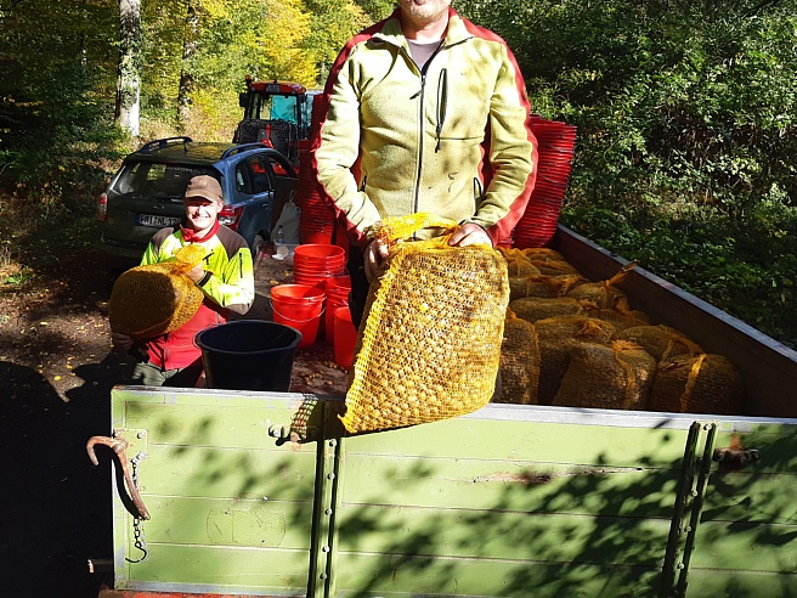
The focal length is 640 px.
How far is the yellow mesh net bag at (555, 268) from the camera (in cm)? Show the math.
Edge pixels: (531, 260), (579, 274)
Actual span: about 40.3 cm
Span in pixels = sqrt((579 - 531)^2 + (274 - 260)^2) = 50 px
Distance from the camera = focal length * actual span / span in pixels = 640 * 40.3 / 50 = 515.8 cm
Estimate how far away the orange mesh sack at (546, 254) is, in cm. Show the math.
Edge pixels: (524, 253), (561, 254)
Actual span: about 31.7 cm
Span in pixels = sqrt((561 - 524)^2 + (254 - 253)^2) = 37 px
Distance from the camera = focal length * actual span / span in pixels = 640 * 31.7 / 37 = 548.3 cm
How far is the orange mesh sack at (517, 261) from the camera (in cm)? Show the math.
Edge pixels: (498, 248), (541, 274)
Actual span: about 38.0 cm
Span in pixels = sqrt((541 - 498)^2 + (274 - 248)^2) = 50 px
Distance from the camera = focal length * actual span / span in pixels = 640 * 38.0 / 50 = 486.4 cm
